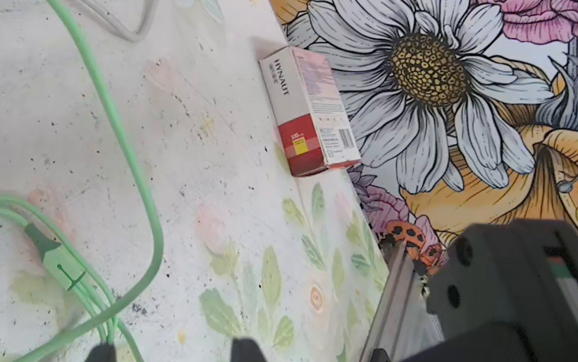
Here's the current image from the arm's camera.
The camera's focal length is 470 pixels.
### Guess how far the spot at (493, 213) is from the lens.
A) 28.3 in
B) 15.2 in
A) 28.3 in

### What's the length of the vector from the spot at (106, 10) to the spot at (2, 205)?
A) 3.8 in
B) 6.4 in
B) 6.4 in

### If I'm looking through this camera, how far away is the spot at (34, 188)?
A) 47.3 in
B) 10.4 in
C) 4.8 in
D) 22.1 in
B) 10.4 in

### Tell me the distance from the viewpoint to the spot at (147, 47).
A) 26.1 in
B) 15.2 in
B) 15.2 in

